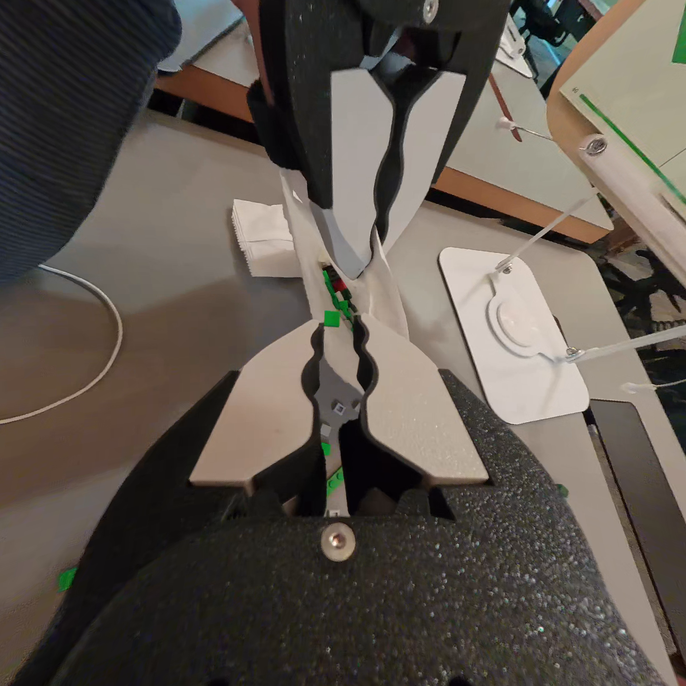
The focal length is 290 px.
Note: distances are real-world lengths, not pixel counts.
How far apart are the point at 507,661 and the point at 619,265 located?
9.800ft

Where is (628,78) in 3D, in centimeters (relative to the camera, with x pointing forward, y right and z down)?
(20.7, 20.5, -19.0)

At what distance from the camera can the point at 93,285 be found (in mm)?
211

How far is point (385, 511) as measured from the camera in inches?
8.44

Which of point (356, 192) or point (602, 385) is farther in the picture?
point (602, 385)

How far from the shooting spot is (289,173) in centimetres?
14.9

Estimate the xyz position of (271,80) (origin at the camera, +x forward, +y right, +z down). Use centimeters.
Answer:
(8.5, -2.1, -7.7)

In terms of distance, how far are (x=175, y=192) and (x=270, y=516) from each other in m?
0.306

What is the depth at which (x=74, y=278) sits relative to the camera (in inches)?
8.15

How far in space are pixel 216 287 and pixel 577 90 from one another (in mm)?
329

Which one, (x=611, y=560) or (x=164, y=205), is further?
(x=611, y=560)

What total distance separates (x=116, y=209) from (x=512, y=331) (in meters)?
0.416

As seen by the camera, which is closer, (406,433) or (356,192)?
(406,433)

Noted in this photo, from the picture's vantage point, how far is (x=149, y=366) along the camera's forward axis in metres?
0.204

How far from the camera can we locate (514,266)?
409 mm

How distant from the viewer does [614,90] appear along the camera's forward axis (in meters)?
0.212

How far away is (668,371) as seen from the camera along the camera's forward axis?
1433mm

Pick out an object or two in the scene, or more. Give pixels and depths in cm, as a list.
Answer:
- small green brick (331,319): 14.2 cm
